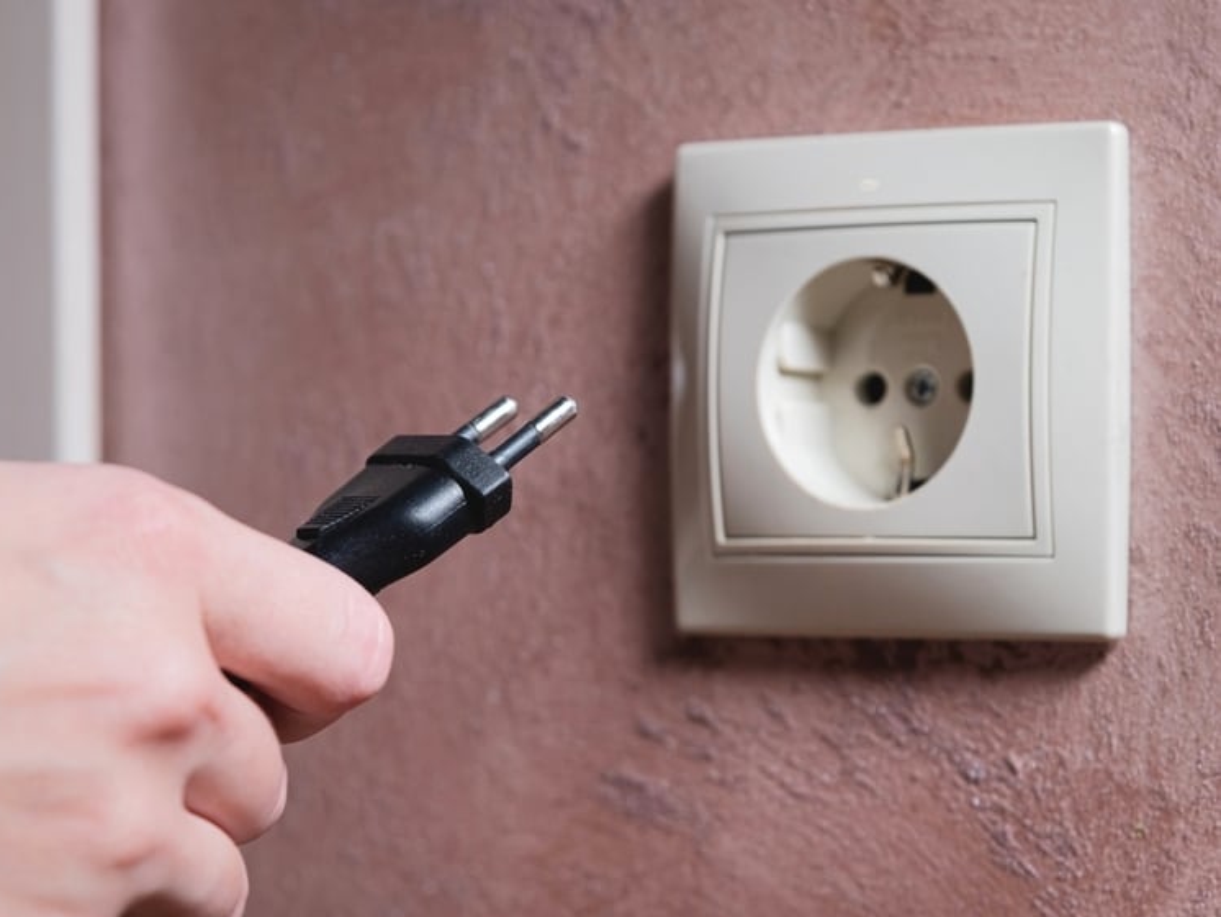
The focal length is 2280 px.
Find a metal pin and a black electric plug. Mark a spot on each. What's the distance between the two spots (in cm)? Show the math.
Metal pin: pixel (536, 431), depth ≈ 34.4 cm
Black electric plug: pixel (423, 496), depth ≈ 32.5 cm
Gap across the image ≈ 1.9 cm
Depth gap = 34.4 − 32.5 = 1.9 cm
Distance = √(gap across the image² + depth gap²) = √(1.9² + 1.9²) = 2.7 cm
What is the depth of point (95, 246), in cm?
43.7
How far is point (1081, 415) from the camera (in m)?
0.35
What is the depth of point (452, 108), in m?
0.41
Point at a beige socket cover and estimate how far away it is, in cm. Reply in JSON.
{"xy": [1015, 423], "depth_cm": 35.4}
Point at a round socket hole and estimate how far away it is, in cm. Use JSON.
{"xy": [865, 383], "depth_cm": 37.5}
